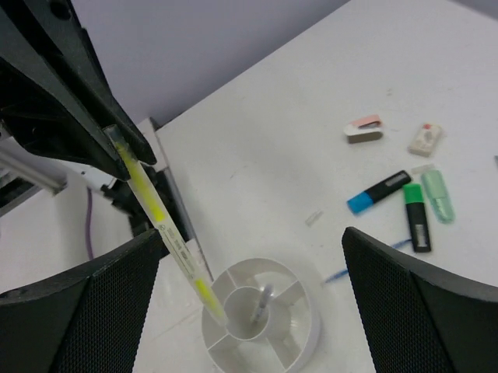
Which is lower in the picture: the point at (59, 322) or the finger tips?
In the picture, the point at (59, 322) appears lower than the finger tips.
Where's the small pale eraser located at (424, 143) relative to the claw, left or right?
Right, that's it.
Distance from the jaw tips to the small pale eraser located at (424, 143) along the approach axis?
Around 292 mm to go.
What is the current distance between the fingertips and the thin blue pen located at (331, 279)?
About 352 mm from the thin blue pen located at (331, 279).
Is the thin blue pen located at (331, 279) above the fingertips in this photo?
No.
